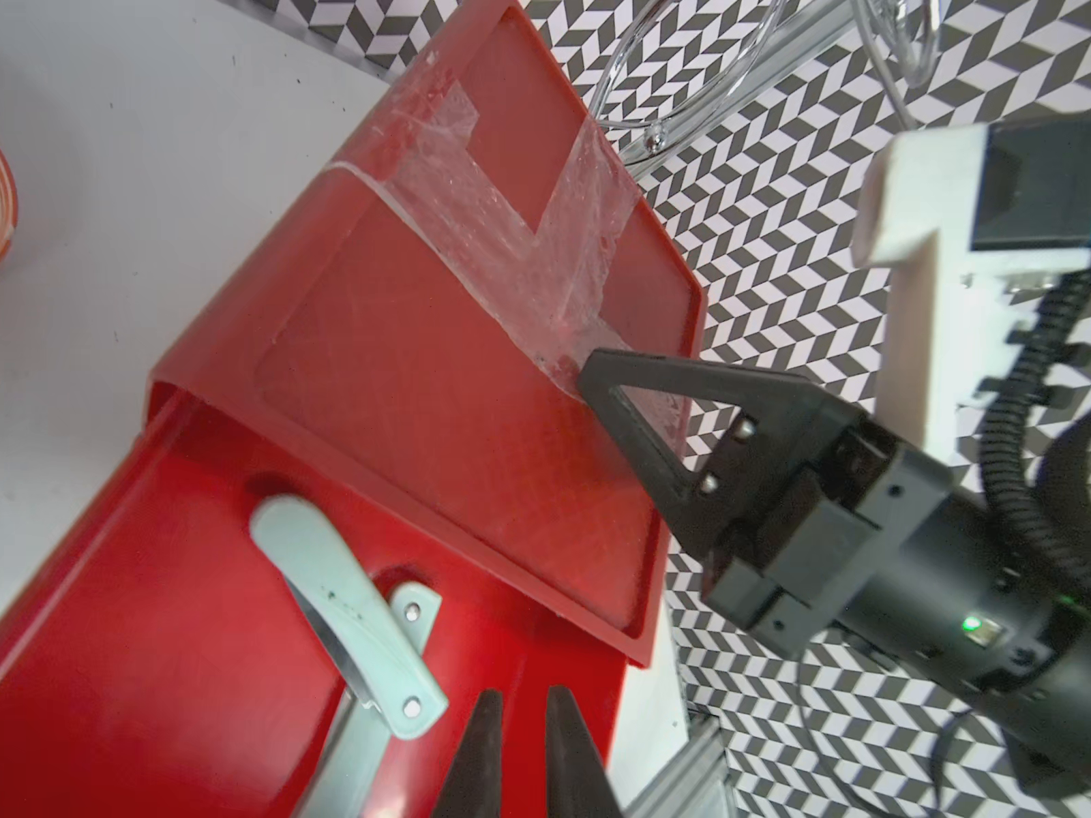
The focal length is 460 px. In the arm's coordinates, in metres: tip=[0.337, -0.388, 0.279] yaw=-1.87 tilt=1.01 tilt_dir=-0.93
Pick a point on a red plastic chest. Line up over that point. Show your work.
Red plastic chest: at (446, 397)
Where the gripper would land: (304, 641)
Gap right in the image ≈ 0.009 m
Gap up in the image ≈ 0.072 m
Image right, in the arm's axes = (cos(yaw), sin(yaw)) = (cos(-1.87), sin(-1.87)) = (-0.295, -0.956)
Image up, in the arm's axes = (-sin(yaw), cos(yaw)) = (0.956, -0.295)
Move = gap right * image right + gap up * image up = 0.009 * (-0.295, -0.956) + 0.072 * (0.956, -0.295) = (0.066, -0.030) m
New position = tip + move = (0.337, -0.388) + (0.066, -0.030) = (0.403, -0.418) m
Distance to move = sqrt(0.066^2 + (-0.030)^2) = 0.072 m
Lined up before moving (within 0.02 m)? 0.072 >= 0.02, so no
